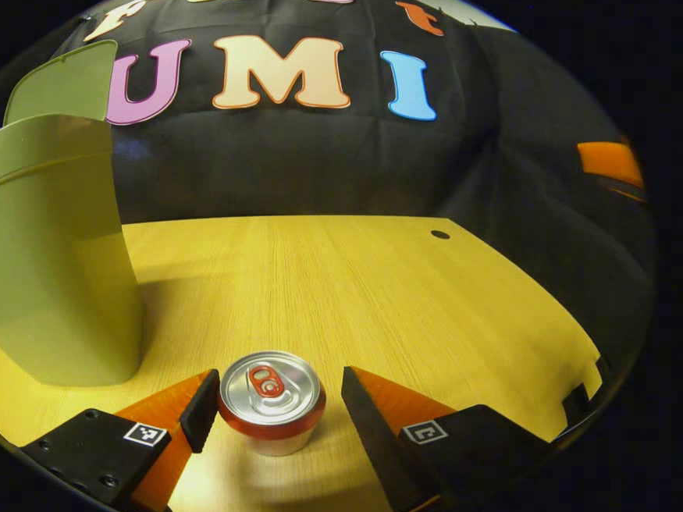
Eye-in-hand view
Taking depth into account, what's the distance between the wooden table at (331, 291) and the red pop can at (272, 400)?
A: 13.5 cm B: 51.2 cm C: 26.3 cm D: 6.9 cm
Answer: C: 26.3 cm
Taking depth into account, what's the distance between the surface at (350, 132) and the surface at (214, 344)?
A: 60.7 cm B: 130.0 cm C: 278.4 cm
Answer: A: 60.7 cm
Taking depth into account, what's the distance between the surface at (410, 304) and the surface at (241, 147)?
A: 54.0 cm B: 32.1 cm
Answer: A: 54.0 cm
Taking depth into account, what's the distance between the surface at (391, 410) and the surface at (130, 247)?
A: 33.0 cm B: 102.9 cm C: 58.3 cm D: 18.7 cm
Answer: C: 58.3 cm
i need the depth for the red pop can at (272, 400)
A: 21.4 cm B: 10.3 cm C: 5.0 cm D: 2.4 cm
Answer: B: 10.3 cm
